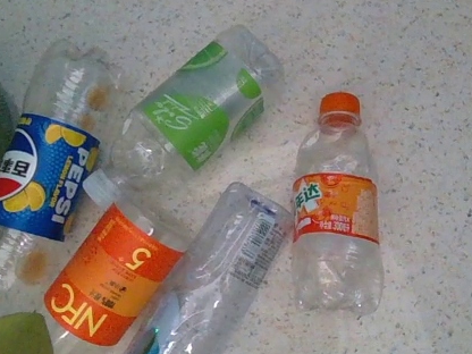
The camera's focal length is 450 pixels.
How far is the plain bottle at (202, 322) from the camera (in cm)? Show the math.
Physical size ~ 5.3 cm
Edge pixels: (157, 296), (228, 337)
Size in the image = sqrt((228 - 157)**2 + (337 - 296)**2) = 82 px
Depth = focal length * physical size / size in the image = 450 * 5.3 / 82 = 29.1 cm
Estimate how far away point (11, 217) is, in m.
0.283
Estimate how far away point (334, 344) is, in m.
0.312
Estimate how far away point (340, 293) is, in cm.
26.4
